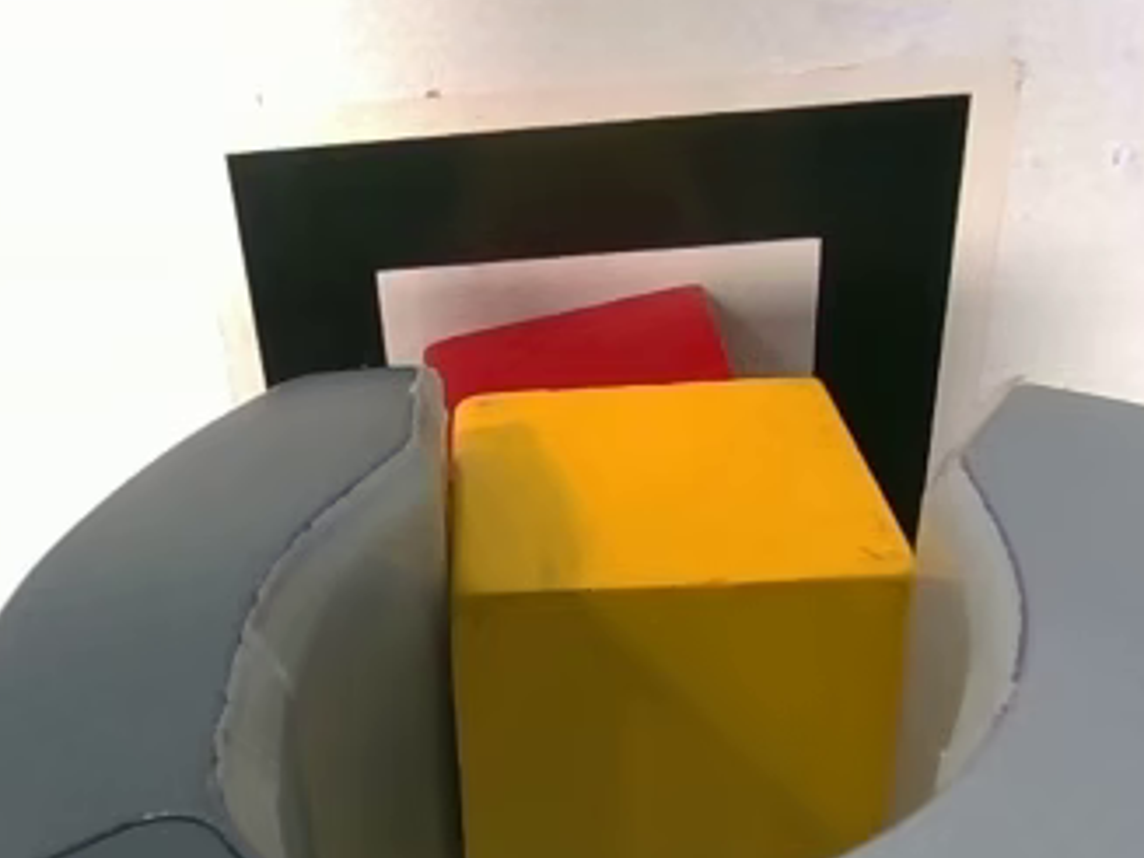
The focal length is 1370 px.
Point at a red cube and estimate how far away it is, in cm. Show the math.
Pixel: (582, 341)
Edge pixels: (428, 364), (717, 331)
Size in the image = √((717 − 428)² + (364 − 331)²) = 291 px
Real size ≈ 4.0 cm
Depth = focal length × real size ÷ size in the image = 1370 × 4.0 ÷ 291 = 18.8 cm
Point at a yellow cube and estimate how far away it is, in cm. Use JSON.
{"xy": [680, 632], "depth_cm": 11.2}
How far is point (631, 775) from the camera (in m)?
0.12
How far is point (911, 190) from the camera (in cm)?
18.2
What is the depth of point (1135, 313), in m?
0.19
